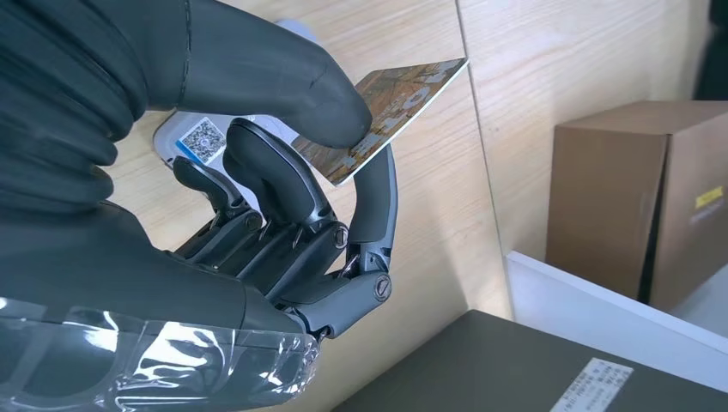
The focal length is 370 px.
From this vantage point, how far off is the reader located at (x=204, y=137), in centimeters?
23.5 centimetres
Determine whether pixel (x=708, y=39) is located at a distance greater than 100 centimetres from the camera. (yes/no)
no
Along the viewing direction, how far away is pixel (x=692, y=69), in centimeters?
63.8 centimetres
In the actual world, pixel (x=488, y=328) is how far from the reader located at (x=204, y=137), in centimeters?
33.5 centimetres
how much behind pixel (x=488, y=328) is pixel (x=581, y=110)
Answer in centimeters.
9.2 centimetres
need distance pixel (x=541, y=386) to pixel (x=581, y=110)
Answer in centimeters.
37.0 centimetres
